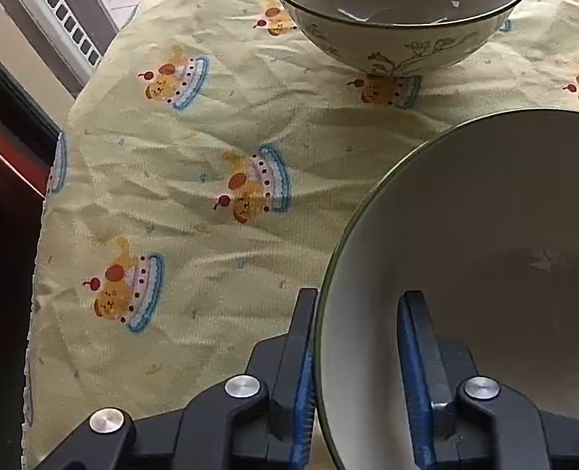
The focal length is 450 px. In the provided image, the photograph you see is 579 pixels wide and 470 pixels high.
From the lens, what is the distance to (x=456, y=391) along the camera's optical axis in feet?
0.253

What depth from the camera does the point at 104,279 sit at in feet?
0.639

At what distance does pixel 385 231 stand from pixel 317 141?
0.361 ft

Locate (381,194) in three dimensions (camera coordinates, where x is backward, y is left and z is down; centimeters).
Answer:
(-10.5, -2.2, -1.0)

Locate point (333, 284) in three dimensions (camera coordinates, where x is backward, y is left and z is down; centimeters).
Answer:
(-9.9, -1.0, 1.1)

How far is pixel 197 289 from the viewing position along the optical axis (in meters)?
0.193

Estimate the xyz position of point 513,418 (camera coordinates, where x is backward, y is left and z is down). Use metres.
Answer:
(-0.067, -0.037, 0.033)

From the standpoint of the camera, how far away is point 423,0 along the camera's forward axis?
0.664 ft

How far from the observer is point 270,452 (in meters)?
0.072

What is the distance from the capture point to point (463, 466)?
0.212 feet

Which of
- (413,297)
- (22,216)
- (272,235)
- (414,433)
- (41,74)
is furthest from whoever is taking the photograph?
(41,74)

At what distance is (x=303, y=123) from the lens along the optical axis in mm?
213

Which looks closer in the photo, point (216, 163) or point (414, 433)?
point (414, 433)

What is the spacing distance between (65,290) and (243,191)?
0.321 ft

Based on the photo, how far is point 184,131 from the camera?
0.221 m

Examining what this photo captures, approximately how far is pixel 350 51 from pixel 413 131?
54 millimetres

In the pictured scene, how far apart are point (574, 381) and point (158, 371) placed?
0.160m

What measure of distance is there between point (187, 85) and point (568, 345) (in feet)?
0.715

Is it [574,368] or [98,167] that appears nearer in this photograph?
[574,368]

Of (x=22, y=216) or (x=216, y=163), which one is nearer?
(x=216, y=163)

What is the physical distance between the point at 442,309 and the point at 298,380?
58mm

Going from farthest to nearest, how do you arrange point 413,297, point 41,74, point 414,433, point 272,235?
point 41,74
point 272,235
point 413,297
point 414,433

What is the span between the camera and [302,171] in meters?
0.204
